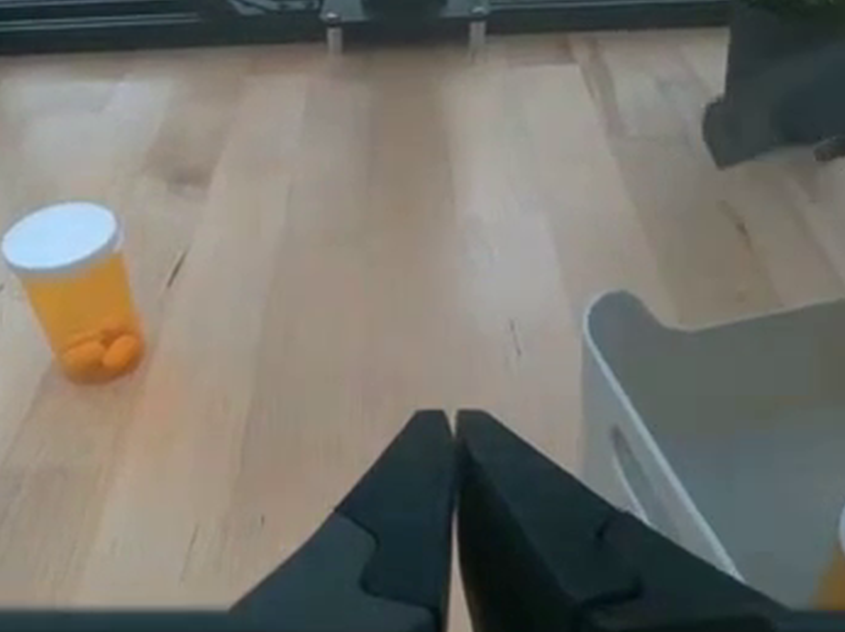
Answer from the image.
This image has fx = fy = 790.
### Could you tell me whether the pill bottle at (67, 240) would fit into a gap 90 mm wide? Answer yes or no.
Yes

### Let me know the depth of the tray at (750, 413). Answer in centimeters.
30 cm

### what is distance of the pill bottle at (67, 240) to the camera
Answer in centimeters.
32 cm

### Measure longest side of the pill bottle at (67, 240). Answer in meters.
0.08 m

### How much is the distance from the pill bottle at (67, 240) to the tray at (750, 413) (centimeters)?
28 cm

